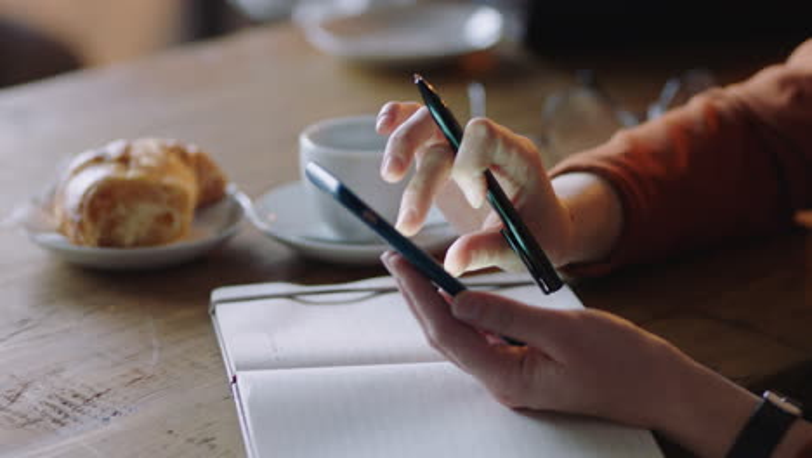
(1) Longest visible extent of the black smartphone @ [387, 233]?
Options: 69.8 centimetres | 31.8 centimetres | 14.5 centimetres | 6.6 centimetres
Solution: 14.5 centimetres
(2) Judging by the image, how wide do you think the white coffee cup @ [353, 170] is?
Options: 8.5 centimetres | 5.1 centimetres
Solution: 8.5 centimetres
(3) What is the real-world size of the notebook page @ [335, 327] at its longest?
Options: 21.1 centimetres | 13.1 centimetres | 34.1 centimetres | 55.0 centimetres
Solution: 21.1 centimetres
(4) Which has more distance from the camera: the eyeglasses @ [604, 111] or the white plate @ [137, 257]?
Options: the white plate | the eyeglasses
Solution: the eyeglasses
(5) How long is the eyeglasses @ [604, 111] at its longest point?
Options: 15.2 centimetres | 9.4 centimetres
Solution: 15.2 centimetres
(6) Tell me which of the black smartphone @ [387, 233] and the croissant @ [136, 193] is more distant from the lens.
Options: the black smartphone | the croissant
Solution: the croissant
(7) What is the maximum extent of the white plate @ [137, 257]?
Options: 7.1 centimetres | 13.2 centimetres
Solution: 13.2 centimetres
